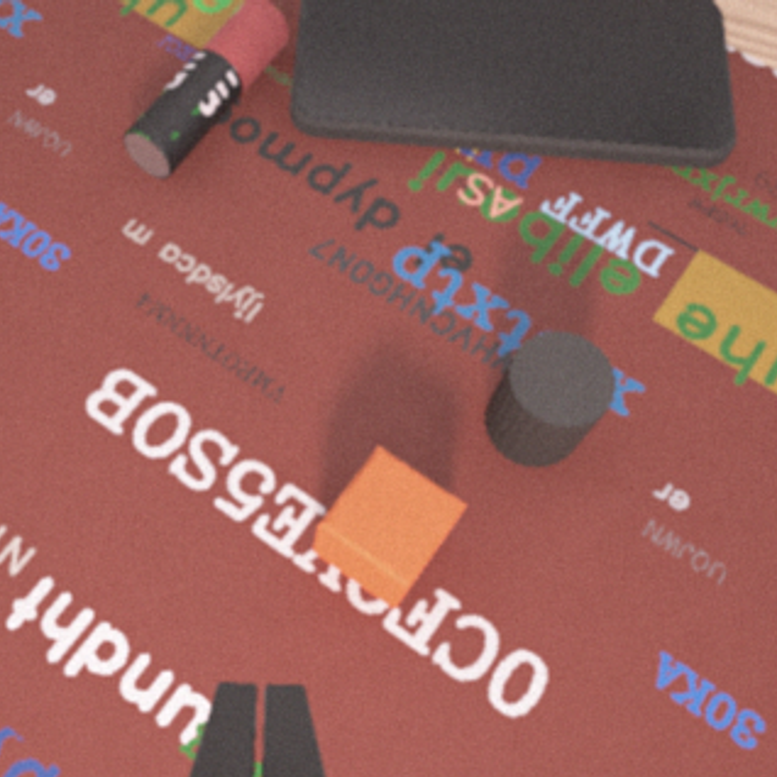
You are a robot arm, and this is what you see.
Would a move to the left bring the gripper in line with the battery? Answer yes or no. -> yes
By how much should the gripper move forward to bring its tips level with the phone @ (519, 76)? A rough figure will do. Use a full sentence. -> Measured along the approach axis, the fingertips are short of the phone @ (519, 76) by 9 in.
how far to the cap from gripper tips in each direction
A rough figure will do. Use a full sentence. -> The three-part move needed to put the fingertips on the cap is 3 in to the right, 1 in up and 5 in forward.
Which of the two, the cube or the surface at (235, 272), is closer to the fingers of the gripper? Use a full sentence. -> Between the cube and the surface at (235, 272), my fingertips are closest to the cube.
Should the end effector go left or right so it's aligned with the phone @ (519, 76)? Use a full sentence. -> To bring the tool in line with the phone @ (519, 76), nudge it right.
